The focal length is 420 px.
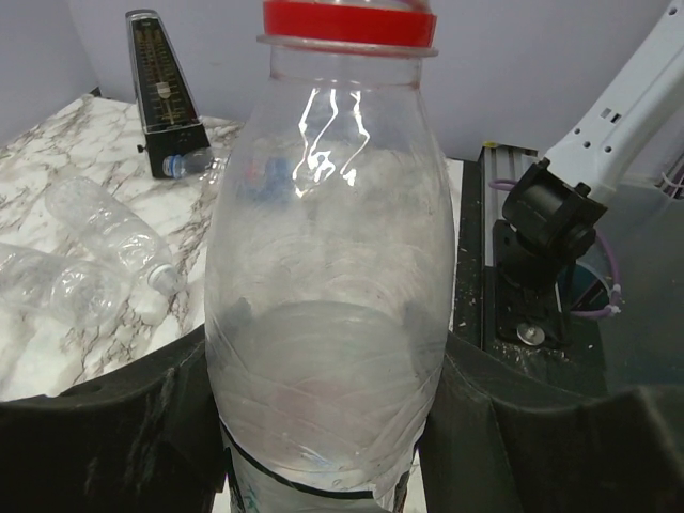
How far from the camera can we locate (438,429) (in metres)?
0.093

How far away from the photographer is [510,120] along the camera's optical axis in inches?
26.79

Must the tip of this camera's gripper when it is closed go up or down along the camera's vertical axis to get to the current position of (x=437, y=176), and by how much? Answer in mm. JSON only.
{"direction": "up", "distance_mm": 36}

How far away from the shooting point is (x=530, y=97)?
0.649 meters

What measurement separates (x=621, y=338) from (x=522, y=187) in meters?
0.206

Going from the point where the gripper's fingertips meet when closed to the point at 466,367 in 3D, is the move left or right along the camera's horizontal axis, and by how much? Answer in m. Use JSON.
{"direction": "right", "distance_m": 0.033}

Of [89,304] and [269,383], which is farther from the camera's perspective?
[89,304]

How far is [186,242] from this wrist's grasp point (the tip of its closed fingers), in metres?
0.423

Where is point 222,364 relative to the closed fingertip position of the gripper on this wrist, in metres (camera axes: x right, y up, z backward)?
(-0.019, -0.003, 0.062)

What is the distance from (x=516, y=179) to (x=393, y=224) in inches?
25.63

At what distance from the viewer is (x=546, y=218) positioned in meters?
0.408

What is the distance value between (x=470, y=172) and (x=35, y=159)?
2.208ft

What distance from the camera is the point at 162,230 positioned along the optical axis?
53.7 cm

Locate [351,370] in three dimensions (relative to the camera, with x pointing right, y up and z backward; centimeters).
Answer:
(0.1, -2.1, -7.9)

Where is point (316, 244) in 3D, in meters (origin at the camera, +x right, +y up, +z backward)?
(-0.005, 0.003, -0.073)

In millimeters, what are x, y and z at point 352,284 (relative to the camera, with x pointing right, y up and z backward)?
(1, -4, -76)

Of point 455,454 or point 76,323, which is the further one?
point 76,323

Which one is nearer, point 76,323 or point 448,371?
point 448,371

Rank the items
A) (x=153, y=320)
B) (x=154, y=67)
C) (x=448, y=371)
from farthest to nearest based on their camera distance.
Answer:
(x=154, y=67) > (x=153, y=320) > (x=448, y=371)

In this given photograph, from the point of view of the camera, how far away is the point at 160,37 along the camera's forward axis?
520 mm

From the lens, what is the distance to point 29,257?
44.6 centimetres

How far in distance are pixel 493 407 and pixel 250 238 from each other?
0.049 m

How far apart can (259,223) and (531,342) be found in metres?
0.436

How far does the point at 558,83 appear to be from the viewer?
62.5cm

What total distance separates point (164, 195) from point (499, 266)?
0.461 m

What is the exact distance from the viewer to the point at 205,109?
79.4 cm

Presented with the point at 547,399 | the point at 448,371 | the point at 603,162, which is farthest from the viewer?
the point at 603,162
